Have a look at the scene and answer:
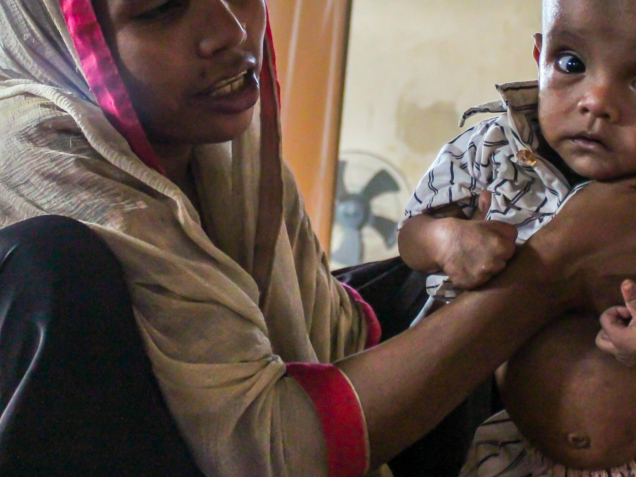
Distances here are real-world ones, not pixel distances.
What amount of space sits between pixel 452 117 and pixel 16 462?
17.8ft

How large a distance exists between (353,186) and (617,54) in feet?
16.9

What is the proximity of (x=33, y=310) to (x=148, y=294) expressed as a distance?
0.36 ft

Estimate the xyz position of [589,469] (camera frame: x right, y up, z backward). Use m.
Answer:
(0.32, -0.27, -1.10)

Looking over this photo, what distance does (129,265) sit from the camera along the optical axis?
921 millimetres

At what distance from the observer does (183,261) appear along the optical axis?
941 mm

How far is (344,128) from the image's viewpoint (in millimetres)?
6284

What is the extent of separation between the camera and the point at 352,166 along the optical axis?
6.22 meters

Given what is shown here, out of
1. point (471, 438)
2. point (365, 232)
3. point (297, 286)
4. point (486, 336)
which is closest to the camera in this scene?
point (486, 336)

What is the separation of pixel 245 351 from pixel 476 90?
17.4 feet

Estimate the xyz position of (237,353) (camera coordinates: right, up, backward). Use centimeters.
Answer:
(-8, -11, -93)

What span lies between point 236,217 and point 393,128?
5.02 m

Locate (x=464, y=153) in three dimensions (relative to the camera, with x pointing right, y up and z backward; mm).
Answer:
(191, 111, -1210)

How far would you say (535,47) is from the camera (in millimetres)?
1198

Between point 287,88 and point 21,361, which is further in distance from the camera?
point 287,88

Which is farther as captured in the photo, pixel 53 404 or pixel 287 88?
pixel 287 88

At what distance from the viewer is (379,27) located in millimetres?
6241

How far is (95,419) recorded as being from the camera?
34.2 inches

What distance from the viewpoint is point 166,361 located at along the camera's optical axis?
0.91 meters

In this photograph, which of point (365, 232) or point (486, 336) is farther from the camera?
point (365, 232)

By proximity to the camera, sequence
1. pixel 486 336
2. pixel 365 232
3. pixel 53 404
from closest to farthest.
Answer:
pixel 53 404, pixel 486 336, pixel 365 232

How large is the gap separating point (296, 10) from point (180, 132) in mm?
2313

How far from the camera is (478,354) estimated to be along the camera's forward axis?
3.34 feet
